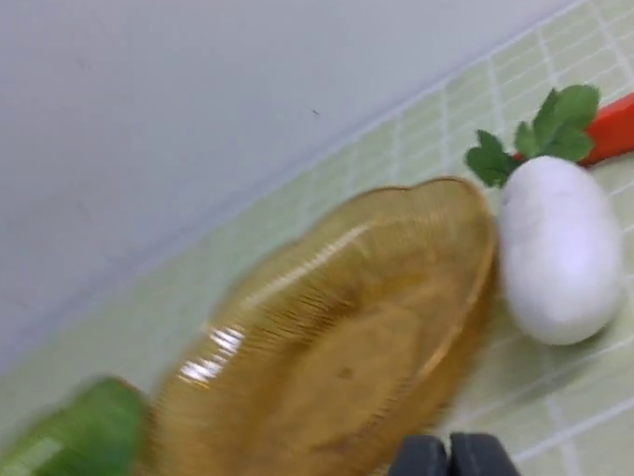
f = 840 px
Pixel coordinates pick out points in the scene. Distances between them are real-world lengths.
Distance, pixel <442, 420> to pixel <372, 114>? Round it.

46 cm

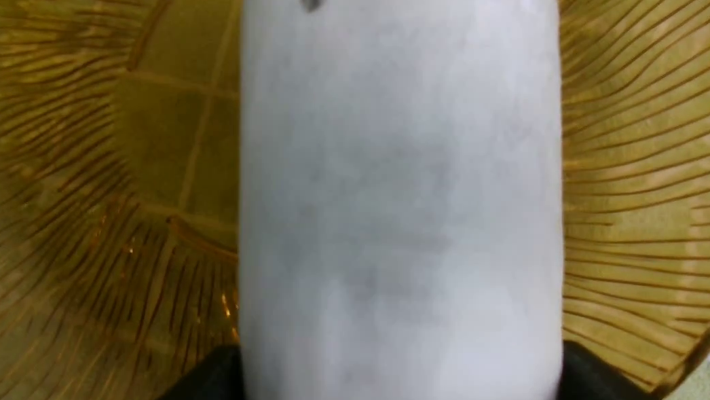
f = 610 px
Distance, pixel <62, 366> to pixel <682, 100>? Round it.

18 cm

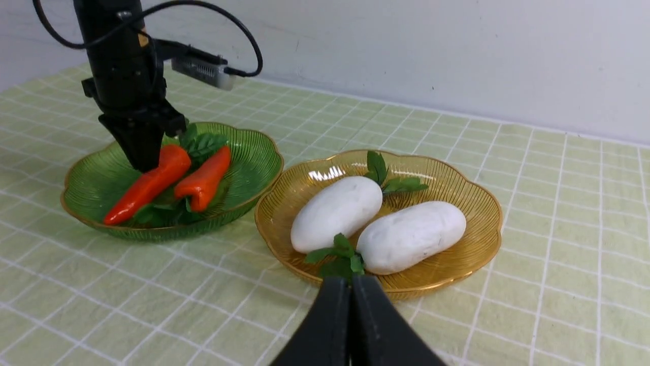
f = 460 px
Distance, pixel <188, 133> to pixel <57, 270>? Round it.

25 cm

